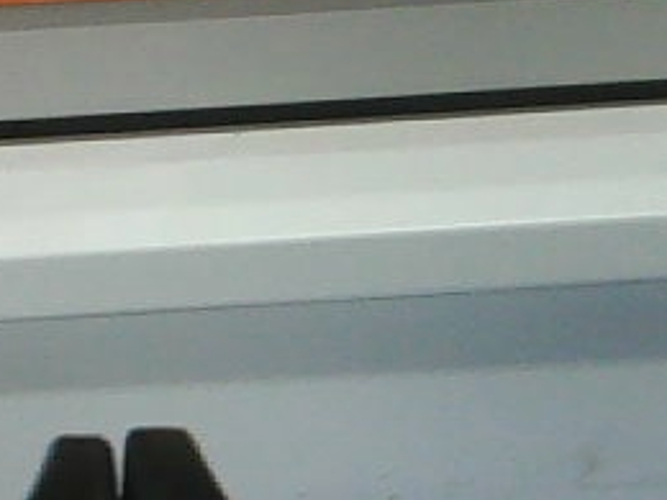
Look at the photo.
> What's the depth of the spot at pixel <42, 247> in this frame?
~0.330 m
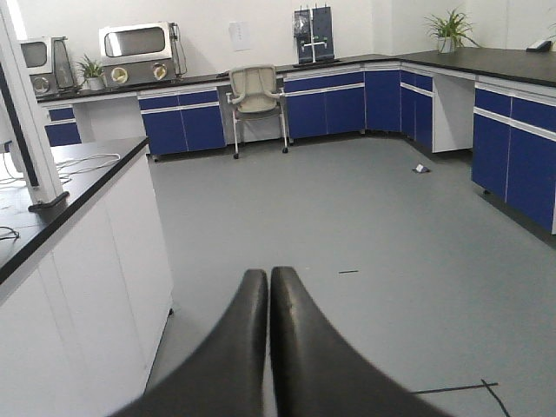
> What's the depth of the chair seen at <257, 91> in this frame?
~4.178 m
